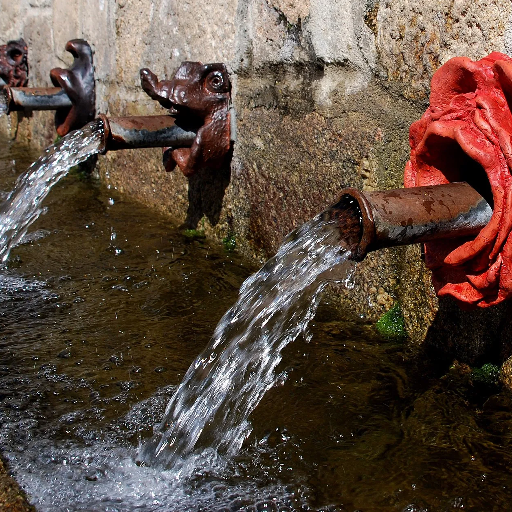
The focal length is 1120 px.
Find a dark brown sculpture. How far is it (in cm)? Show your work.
Position in the image: (196, 112)
Endpoints: (185, 62), (205, 165)
Size in the image = √((205 − 185)² + (165 − 62)²) = 105 px
Physical size ≈ 16.0 cm
Distance from the camera = focal length × physical size / size in the image = 1120 × 16.0 / 105 = 170.7 cm
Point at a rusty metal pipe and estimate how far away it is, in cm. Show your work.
Position in the image: (411, 215)
Endpoints: (341, 222), (489, 208)
Size in the image = √((489 − 341)² + (222 − 208)²) = 149 px
Physical size ≈ 15.2 cm
Distance from the camera = focal length × physical size / size in the image = 1120 × 15.2 / 149 = 114.3 cm
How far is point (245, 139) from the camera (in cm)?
169.0
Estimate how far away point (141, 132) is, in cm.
167.7
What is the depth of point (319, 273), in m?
1.212
